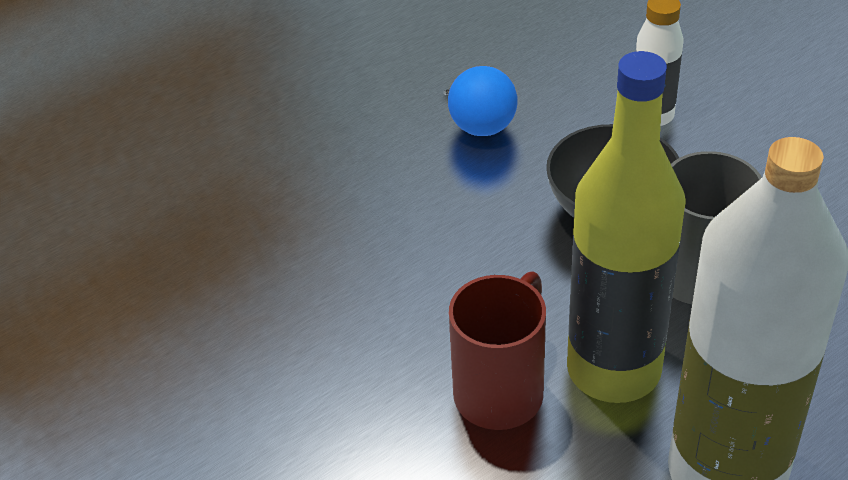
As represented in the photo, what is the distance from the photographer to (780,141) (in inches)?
28.09

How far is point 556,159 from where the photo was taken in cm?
111.8

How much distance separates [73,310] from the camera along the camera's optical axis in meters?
1.07

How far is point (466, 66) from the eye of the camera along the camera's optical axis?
4.205ft

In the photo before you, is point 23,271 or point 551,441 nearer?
point 551,441

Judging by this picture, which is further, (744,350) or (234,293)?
(234,293)

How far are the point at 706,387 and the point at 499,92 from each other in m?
0.43

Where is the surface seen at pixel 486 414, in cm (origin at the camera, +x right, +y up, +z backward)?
(4.8, -13.3, -94.9)

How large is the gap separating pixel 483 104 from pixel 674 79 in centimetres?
18.2

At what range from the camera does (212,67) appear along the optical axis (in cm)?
130.2

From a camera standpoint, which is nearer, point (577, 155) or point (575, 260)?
point (575, 260)

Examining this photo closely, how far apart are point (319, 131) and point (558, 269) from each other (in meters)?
0.29

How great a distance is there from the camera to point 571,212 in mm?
1078

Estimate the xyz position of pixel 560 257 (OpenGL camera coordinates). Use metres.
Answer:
(0.119, -0.015, -1.085)

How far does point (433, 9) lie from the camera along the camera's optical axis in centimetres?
135.5

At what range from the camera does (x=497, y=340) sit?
3.249ft

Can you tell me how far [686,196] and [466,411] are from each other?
27.0cm
